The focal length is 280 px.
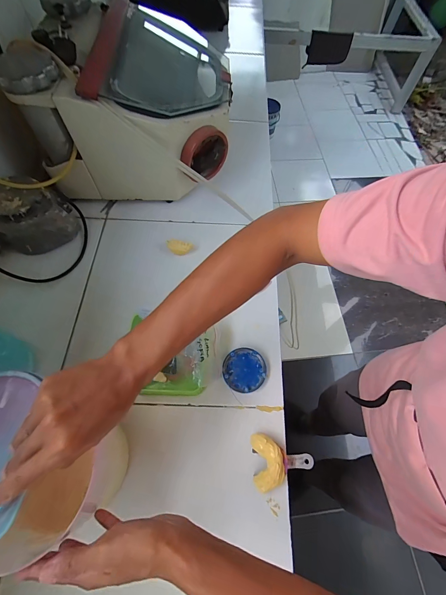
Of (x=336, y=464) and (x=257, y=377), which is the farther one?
(x=336, y=464)

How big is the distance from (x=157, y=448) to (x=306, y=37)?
232.2 cm

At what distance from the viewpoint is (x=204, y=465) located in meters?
0.458

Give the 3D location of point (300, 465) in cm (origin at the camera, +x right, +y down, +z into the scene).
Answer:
(12.5, 26.8, 45.4)

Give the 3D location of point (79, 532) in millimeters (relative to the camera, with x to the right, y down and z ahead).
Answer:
(-173, 284, 354)

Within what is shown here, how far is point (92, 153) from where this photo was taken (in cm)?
54.6

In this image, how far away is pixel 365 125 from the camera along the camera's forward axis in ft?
6.702

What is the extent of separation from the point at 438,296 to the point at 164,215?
0.560 metres

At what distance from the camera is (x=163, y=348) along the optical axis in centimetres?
30.8

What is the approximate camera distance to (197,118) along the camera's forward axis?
53.4 centimetres

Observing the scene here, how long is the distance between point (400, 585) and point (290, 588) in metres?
1.519

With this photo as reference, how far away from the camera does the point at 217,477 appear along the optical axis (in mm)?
450

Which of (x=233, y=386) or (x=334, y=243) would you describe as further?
(x=233, y=386)

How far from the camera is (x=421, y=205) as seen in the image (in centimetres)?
20.8

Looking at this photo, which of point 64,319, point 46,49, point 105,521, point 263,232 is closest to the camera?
point 263,232

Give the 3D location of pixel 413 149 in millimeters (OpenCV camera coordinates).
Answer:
(1395, -1083, 1950)

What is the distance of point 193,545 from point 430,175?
0.388 metres

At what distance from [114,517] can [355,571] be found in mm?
1511

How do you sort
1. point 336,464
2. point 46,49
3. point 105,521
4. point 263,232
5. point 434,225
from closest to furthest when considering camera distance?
point 434,225, point 263,232, point 105,521, point 46,49, point 336,464

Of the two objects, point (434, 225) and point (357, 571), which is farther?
point (357, 571)

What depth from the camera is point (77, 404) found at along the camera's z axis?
0.264 metres

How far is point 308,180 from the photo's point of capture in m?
1.940

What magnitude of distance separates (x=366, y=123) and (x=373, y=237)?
242.3 centimetres
